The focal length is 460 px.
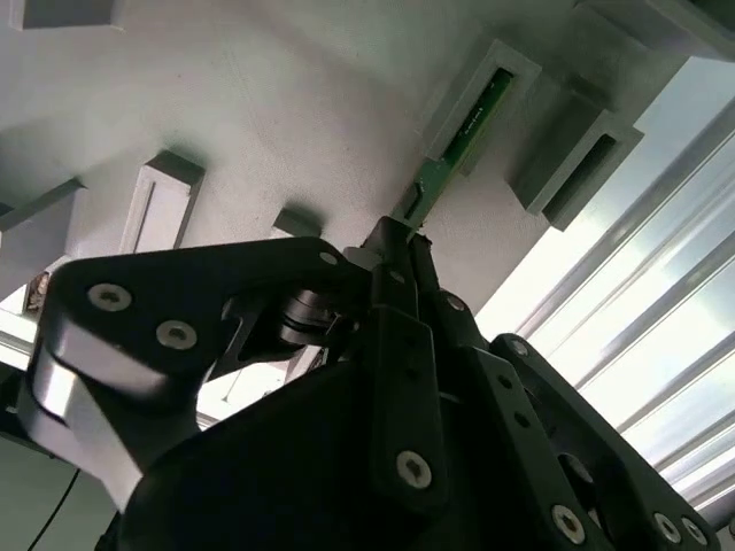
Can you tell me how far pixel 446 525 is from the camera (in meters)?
0.07

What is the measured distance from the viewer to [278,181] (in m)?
0.16

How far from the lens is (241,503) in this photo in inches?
2.21

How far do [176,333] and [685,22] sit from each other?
12.3 centimetres

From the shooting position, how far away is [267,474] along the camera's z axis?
61 millimetres

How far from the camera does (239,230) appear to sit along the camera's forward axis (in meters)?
0.17

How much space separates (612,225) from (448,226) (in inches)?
2.53

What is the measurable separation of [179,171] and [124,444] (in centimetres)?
11.5

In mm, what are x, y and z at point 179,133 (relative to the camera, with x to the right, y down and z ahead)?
(-64, -48, 156)

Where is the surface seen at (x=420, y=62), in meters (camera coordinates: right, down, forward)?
(0.017, -0.065, 0.140)

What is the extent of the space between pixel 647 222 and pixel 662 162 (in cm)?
2.3

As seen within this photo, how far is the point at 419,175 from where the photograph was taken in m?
0.16

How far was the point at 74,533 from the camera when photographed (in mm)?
1394

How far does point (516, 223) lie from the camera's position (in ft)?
0.55

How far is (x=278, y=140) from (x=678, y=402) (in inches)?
8.66

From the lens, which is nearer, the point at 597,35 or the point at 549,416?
the point at 549,416

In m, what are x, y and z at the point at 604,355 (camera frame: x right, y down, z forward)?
(0.109, 0.038, 0.206)

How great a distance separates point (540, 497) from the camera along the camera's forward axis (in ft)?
0.22

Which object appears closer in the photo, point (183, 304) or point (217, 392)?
point (183, 304)

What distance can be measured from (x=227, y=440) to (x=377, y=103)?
0.385ft

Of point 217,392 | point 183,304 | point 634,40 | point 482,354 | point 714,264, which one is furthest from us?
point 217,392

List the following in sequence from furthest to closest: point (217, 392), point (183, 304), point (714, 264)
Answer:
point (217, 392) > point (714, 264) > point (183, 304)
